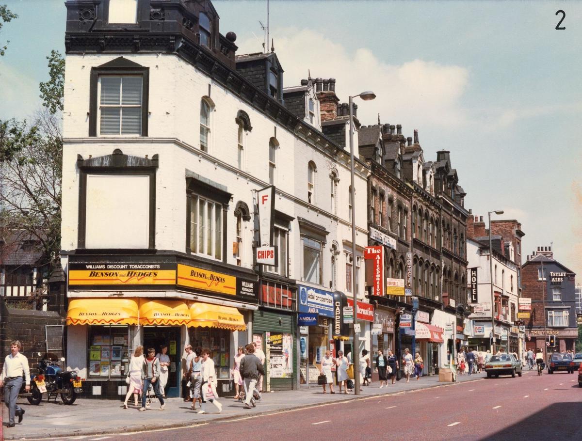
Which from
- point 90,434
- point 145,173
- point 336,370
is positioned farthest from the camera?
point 336,370

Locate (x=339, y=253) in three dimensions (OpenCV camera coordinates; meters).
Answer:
(2.50, 1.68, 42.41)

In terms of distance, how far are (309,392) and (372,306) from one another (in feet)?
43.2

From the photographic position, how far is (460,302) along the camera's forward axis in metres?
68.5

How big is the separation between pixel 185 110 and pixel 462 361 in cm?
3669

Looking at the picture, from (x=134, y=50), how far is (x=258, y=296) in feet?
35.2

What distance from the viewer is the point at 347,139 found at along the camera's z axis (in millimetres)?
45094

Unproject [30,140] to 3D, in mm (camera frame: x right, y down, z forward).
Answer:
(-9697, -2968, 30719)

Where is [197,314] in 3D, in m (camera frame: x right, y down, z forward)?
(-3.03, 3.05, 26.84)

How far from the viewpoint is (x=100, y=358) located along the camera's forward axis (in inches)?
1027

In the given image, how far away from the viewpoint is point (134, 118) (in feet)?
89.1

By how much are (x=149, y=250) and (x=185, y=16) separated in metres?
8.20

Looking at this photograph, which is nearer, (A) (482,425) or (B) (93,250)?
(A) (482,425)

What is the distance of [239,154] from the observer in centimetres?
3212

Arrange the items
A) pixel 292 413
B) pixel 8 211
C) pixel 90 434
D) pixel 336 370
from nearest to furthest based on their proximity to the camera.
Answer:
pixel 90 434 → pixel 292 413 → pixel 336 370 → pixel 8 211

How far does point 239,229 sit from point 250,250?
100cm

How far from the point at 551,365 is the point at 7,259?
38.2 metres

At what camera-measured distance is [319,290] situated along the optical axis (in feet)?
128

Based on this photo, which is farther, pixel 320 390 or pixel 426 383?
pixel 426 383

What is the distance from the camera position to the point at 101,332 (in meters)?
26.2

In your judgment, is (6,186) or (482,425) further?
(6,186)

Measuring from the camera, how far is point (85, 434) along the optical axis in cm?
1700

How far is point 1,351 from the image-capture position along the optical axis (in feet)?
78.1
